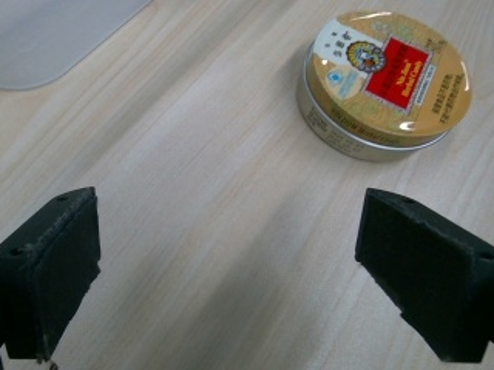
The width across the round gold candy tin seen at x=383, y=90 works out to 7 cm.
